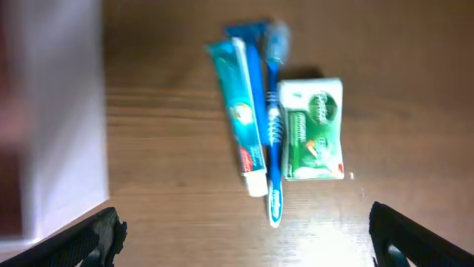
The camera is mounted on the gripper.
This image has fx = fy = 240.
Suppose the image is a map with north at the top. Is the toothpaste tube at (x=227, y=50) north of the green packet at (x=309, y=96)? Yes
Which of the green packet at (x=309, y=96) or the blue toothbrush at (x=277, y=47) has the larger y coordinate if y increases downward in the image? The green packet
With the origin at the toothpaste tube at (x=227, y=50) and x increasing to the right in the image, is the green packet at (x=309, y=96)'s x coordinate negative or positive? Positive
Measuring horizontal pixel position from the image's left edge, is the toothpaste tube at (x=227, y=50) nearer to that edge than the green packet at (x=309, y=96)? Yes
